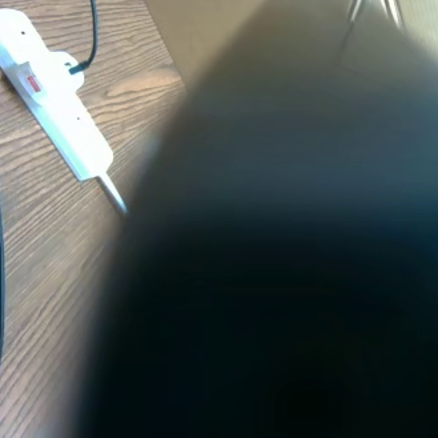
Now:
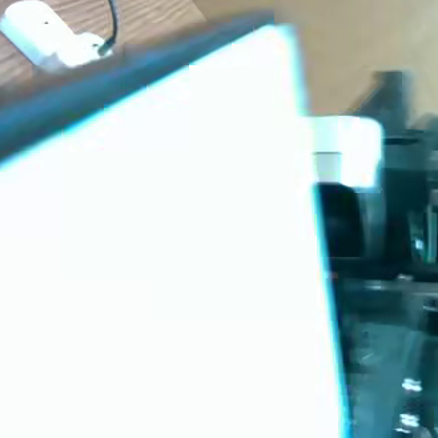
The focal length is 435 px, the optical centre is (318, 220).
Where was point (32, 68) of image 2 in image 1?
out of view
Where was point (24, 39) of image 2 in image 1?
out of view
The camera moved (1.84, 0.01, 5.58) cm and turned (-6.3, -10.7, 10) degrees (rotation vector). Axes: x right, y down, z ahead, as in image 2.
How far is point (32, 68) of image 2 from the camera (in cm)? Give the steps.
Same point in image 1: out of view, so can't triangulate
Estimated depth ~ 47.2 cm
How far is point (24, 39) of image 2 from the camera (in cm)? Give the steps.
Same point in image 1: out of view, so can't triangulate
Estimated depth ~ 45.8 cm
